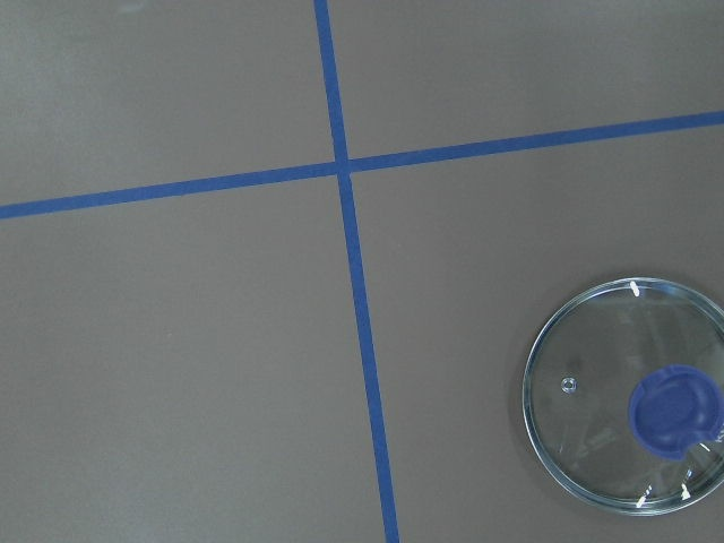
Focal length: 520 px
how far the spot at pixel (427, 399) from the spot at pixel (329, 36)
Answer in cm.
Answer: 28.5 cm
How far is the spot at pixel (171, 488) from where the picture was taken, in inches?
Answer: 15.7 in
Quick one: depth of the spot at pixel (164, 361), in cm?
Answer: 40.0 cm
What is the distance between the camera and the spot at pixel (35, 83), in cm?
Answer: 40.3 cm
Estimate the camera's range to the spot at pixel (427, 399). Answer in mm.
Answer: 397 mm
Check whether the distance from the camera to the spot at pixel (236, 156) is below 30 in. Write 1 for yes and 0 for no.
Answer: 1
